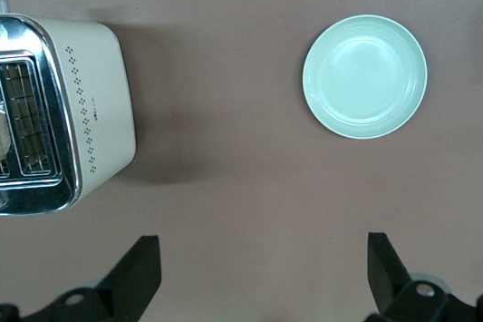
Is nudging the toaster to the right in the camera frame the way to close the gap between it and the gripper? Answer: Yes.
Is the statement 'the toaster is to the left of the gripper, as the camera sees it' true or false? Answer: True.
